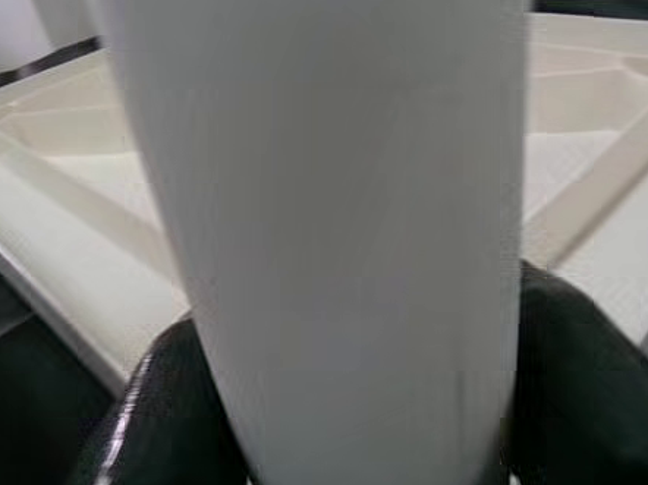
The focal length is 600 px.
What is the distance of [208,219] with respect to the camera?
0.054 m

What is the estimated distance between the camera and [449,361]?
0.056 meters

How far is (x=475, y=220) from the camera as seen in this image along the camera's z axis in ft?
0.174

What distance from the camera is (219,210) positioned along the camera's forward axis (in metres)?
0.053

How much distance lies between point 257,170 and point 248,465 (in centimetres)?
3.4

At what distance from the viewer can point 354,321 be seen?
2.15 inches

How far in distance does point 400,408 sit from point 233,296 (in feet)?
0.064

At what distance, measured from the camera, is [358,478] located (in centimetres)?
6.2

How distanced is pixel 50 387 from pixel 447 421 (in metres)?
0.185

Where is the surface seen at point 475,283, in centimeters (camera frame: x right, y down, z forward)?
(1.4, 0.4, 5.5)

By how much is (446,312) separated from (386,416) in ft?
0.040

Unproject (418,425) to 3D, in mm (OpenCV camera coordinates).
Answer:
(9, 18, 59)

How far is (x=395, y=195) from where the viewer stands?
5.2 cm

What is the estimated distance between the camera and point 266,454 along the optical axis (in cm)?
6.3

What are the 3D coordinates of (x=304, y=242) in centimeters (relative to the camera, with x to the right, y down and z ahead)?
(-0.2, 0.0, 5.2)

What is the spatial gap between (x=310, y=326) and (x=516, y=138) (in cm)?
2.5

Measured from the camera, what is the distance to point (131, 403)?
0.063 meters

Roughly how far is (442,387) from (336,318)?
0.013 metres
